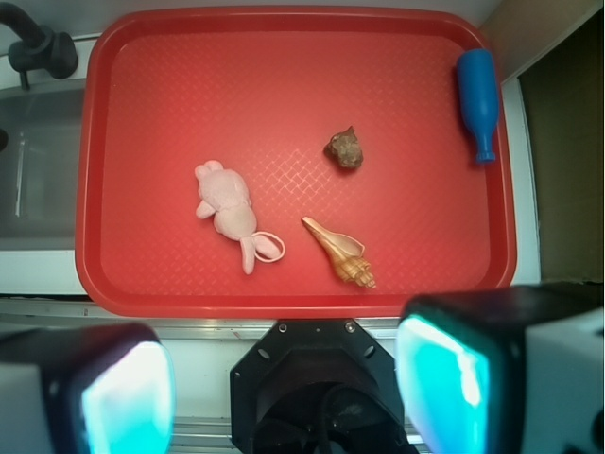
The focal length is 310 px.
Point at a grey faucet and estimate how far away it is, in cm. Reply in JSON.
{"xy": [38, 48], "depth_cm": 26.1}
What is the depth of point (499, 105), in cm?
28.6
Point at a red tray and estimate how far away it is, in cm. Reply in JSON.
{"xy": [171, 86], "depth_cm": 29.9}
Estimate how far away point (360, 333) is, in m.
0.272
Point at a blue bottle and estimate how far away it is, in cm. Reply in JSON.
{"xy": [476, 99], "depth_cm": 28.2}
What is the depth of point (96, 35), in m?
0.302
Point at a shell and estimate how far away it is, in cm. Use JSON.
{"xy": [341, 253], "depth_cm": 27.2}
